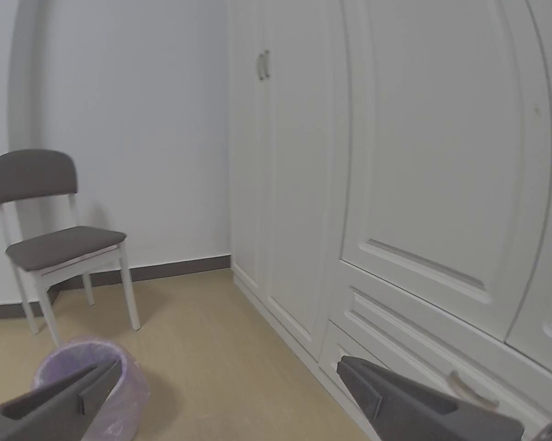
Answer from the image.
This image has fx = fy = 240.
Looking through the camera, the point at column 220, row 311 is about 104.8 cm away.
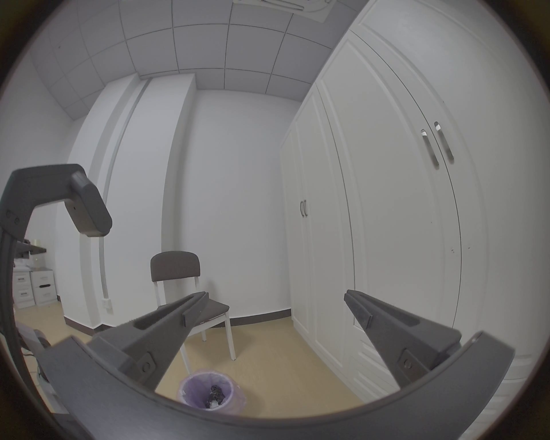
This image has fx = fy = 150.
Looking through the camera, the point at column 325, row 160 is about 70.6 cm away.
